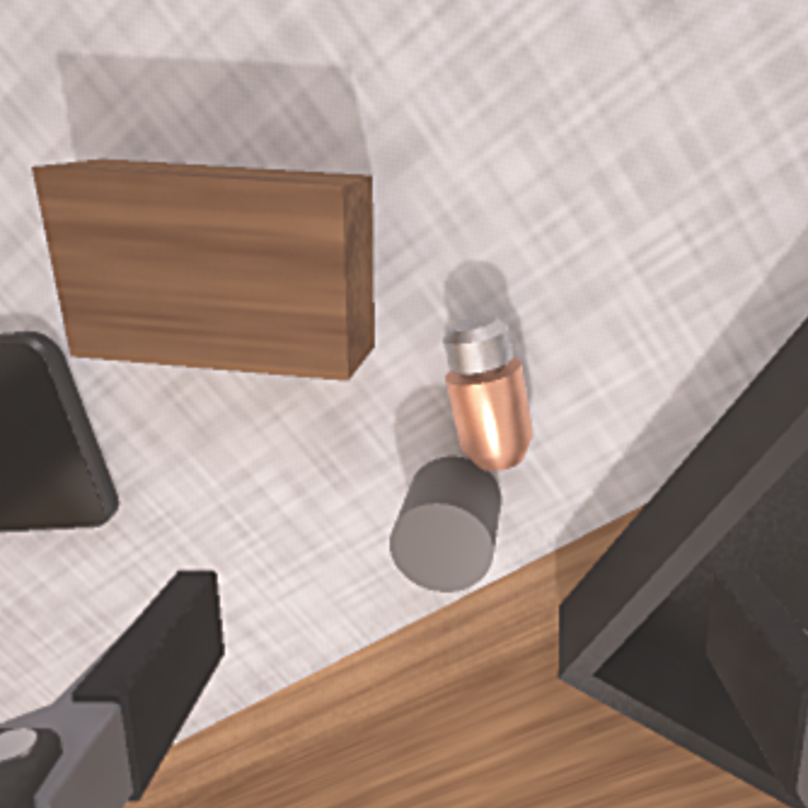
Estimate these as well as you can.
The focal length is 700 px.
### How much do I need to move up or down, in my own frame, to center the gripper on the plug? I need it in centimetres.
1.7 cm up

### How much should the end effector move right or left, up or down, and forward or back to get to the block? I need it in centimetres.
6.4 cm left, then 5.1 cm up, then 8.3 cm forward

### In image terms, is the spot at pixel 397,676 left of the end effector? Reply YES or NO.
YES

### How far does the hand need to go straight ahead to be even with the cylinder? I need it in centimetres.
about 8.7 cm

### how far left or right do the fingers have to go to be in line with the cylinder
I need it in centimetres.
0.6 cm left

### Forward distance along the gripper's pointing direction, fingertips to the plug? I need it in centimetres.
about 8.7 cm

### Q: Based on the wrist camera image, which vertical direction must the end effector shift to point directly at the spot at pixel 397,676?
down

